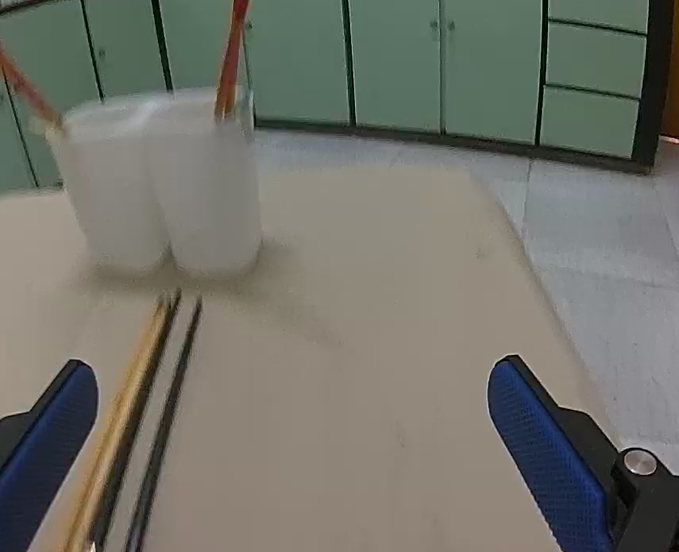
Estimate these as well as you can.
Q: Could you estimate how far the spot at x=306, y=540 is from the camera?
A) 0.20 metres
B) 0.10 metres
C) 0.40 metres
A: A
Q: From the camera, how far is the spot at x=364, y=399?
A) 0.16 metres
B) 0.26 metres
A: B
Q: Is the camera more than 3 metres away from the spot at x=557, y=122?
A) No
B) Yes
A: A
Q: Give me the direct distance from the spot at x=557, y=122 to the spot at x=573, y=221.
A) 0.23 metres
B) 0.47 metres
C) 0.11 metres
A: B
Q: depth of the spot at x=517, y=92
A) 6.67 metres
B) 3.25 metres
C) 1.58 metres
A: C
